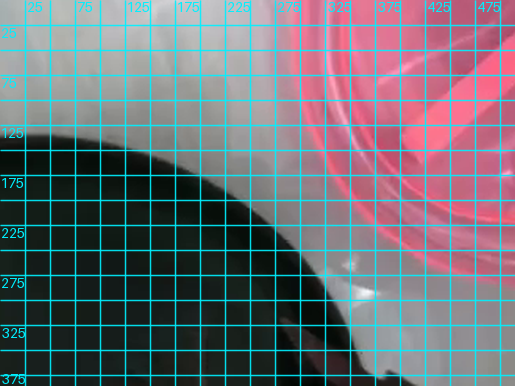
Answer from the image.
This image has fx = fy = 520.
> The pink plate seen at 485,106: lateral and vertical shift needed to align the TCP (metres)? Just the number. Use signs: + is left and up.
(-0.081, 0.037)
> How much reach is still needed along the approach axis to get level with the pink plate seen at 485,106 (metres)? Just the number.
0.067
